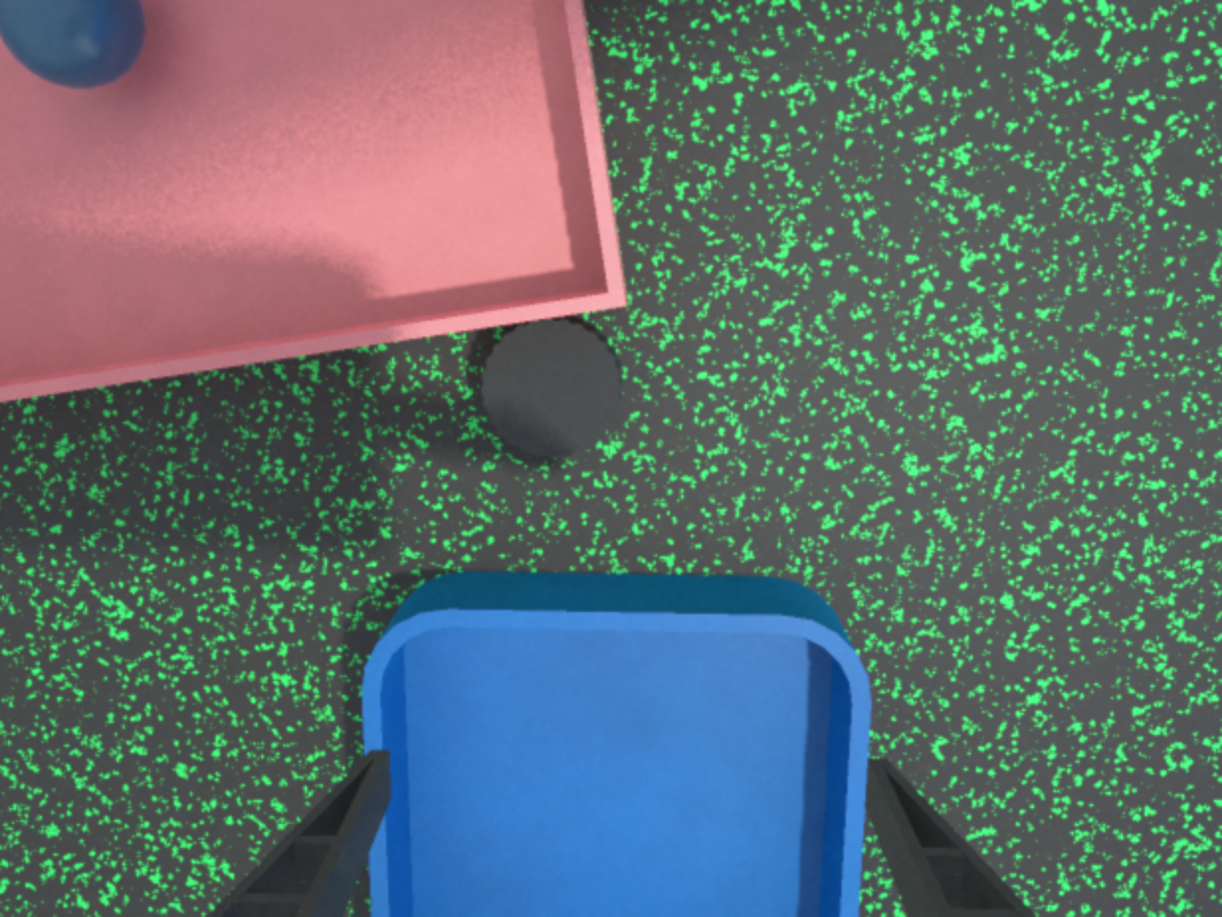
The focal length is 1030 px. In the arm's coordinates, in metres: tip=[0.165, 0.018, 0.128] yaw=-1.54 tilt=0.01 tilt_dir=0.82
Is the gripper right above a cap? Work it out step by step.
Cap: at (553, 385)
Going straight down, the gripper lands at: (633, 494)
Gap right in the picture ≈ -0.023 m
Gap up in the picture ≈ 0.037 m
Picture right, in the arm's axes = (cos(yaw), sin(yaw)) = (cos(-1.54), sin(-1.54)) = (0.031, -1.000)
Picture up, in the arm's axes = (-sin(yaw), cos(yaw)) = (1.000, 0.031)
Move = gap right × picture right + gap up × picture up = -0.023 × (0.031, -1.000) + 0.037 × (1.000, 0.031) = (0.036, 0.024) m
Target = tip + move = (0.165, 0.018) + (0.036, 0.024) = (0.201, 0.042) m
Length of the move = √(0.036² + 0.024²) = 0.043 m
Lined up (within 0.02 m)? 0.043 ≥ 0.02, so no
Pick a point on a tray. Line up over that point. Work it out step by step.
Tray: at (618, 749)
Going straight down, the gripper lands at: (633, 494)
Gap right in the picture ≈ -0.004 m
Gap up in the picture ≈ -0.085 m
Picture right, in the arm's axes = (cos(yaw), sin(yaw)) = (cos(-1.54), sin(-1.54)) = (0.031, -1.000)
Picture up, in the arm's axes = (-sin(yaw), cos(yaw)) = (1.000, 0.031)
Move = gap right × picture right + gap up × picture up = -0.004 × (0.031, -1.000) + (-0.085) × (1.000, 0.031) = (-0.085, 0.001) m
Target = tip + move = (0.165, 0.018) + (-0.085, 0.001) = (0.080, 0.019) m
Length of the move = √((-0.085)² + 0.001²) = 0.085 m
Lined up before moving (within 0.02 m)? 0.085 ≥ 0.02, so no
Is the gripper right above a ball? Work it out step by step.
Ball: at (70, 22)
Going straight down, the gripper lands at: (633, 494)
Gap right in the picture ≈ -0.145 m
Gap up in the picture ≈ 0.133 m
Picture right, in the arm's axes = (cos(yaw), sin(yaw)) = (cos(-1.54), sin(-1.54)) = (0.031, -1.000)
Picture up, in the arm's axes = (-sin(yaw), cos(yaw)) = (1.000, 0.031)
Move = gap right × picture right + gap up × picture up = -0.145 × (0.031, -1.000) + 0.133 × (1.000, 0.031) = (0.129, 0.149) m
Target = tip + move = (0.165, 0.018) + (0.129, 0.149) = (0.294, 0.167) m
Length of the move = √(0.129² + 0.149²) = 0.197 m
Lined up (within 0.02 m)? 0.197 ≥ 0.02, so no
